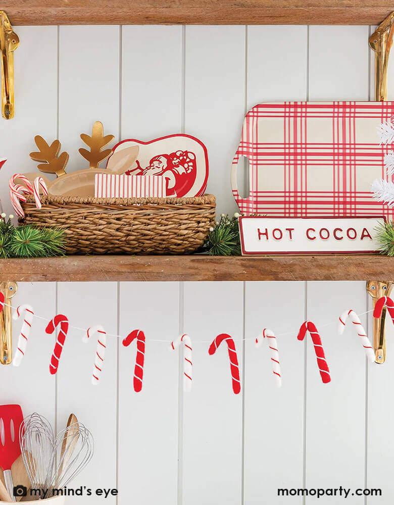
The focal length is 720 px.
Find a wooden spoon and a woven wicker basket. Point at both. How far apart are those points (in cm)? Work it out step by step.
Wooden spoon: pixel (68, 443), depth ≈ 122.5 cm
Woven wicker basket: pixel (125, 223), depth ≈ 109.4 cm
Gap in the image plane ≈ 38.5 cm
Depth gap = 122.5 - 109.4 = 13.1 cm
Distance = sqrt(gap in the image plane^2 + depth gap^2) = sqrt(38.5^2 + 13.1^2) = 40.7 cm
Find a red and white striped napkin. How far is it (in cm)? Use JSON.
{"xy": [129, 186], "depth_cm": 111.1}
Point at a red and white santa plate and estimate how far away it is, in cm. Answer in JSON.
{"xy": [166, 162], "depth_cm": 121.6}
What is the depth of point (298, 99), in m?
1.25
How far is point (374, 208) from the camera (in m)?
1.22
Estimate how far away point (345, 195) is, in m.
1.23
